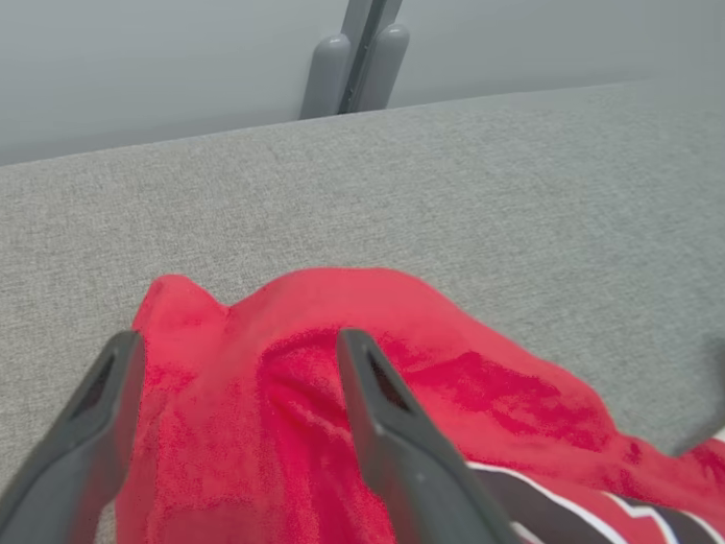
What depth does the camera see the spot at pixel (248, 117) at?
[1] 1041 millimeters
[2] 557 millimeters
[2] 557 millimeters
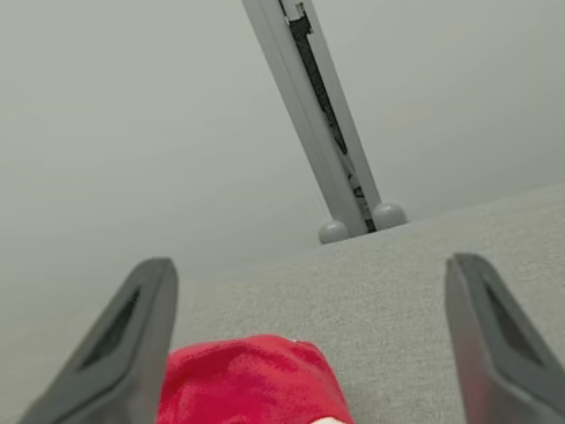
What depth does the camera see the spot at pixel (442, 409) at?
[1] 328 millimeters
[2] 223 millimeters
[1] 328 millimeters
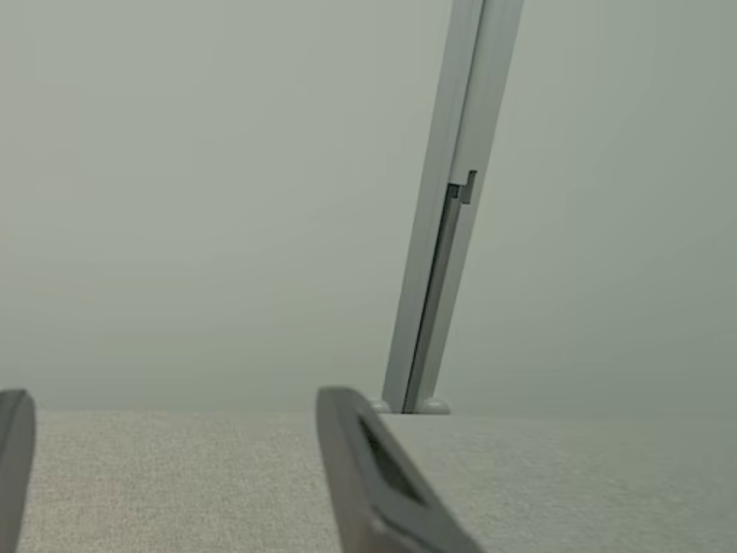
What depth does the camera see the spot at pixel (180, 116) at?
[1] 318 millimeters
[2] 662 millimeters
[2] 662 millimeters
